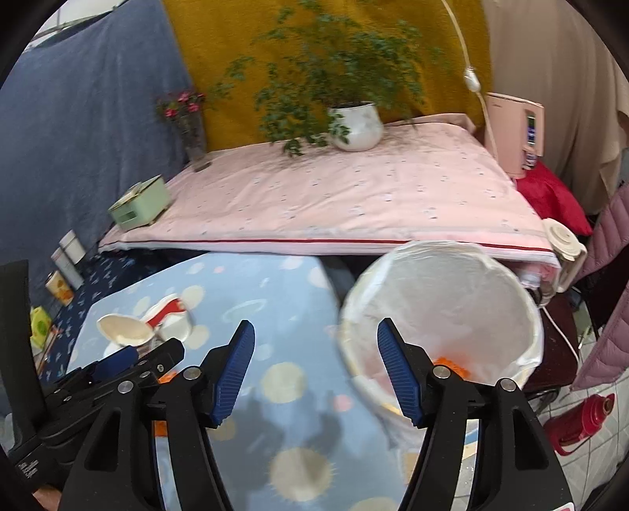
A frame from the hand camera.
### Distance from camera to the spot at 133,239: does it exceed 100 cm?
no

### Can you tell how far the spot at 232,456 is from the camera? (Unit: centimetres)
The distance from the camera to the spot at 232,456 is 18.7 cm.

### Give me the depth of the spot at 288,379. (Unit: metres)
From the lens, the spot at 288,379 is about 0.249 m away.

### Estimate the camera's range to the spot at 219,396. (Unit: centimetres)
Seen from the camera, the spot at 219,396 lies at a depth of 6.9 cm.

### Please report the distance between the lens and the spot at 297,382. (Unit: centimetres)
In this image, the depth of the spot at 297,382 is roughly 24.4 cm.

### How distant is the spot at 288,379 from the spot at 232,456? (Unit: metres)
The direct distance between the spot at 232,456 and the spot at 288,379 works out to 0.114 m.

